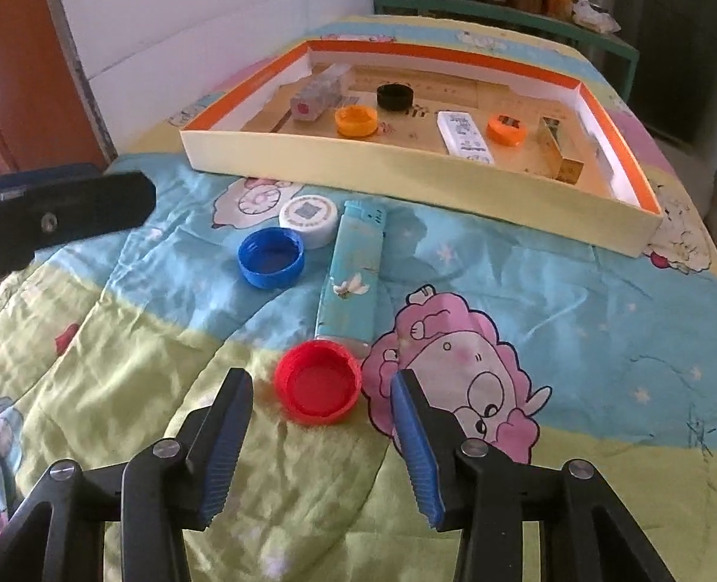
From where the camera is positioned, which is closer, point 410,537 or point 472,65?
point 410,537

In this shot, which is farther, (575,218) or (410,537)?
(575,218)

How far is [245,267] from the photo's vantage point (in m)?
0.159

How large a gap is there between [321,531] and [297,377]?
0.057m

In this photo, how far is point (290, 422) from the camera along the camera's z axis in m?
0.126

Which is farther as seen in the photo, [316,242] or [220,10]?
[220,10]

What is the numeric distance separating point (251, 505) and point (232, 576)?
0.028 m

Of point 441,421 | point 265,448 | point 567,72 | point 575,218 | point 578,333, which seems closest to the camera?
point 441,421

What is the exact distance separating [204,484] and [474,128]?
0.820 feet

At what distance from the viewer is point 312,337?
0.147 m

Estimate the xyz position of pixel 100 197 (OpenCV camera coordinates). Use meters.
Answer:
(-0.074, -0.027, 0.085)

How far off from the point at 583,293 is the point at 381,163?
12.5cm

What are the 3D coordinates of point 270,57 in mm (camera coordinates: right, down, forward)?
(-113, -317, 416)

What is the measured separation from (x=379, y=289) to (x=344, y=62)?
0.307 meters

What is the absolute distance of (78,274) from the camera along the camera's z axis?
17.1 centimetres

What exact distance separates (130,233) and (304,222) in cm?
11.3

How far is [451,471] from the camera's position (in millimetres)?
74

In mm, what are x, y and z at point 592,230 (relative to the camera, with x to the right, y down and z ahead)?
(132, -32, 173)

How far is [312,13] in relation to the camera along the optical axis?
0.521 m

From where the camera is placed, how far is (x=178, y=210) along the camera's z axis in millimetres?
199

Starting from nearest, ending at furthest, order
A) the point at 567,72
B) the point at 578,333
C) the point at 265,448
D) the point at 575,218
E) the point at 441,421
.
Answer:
the point at 441,421
the point at 265,448
the point at 578,333
the point at 575,218
the point at 567,72

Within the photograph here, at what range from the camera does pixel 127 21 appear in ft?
0.687

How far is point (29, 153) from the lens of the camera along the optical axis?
178 millimetres
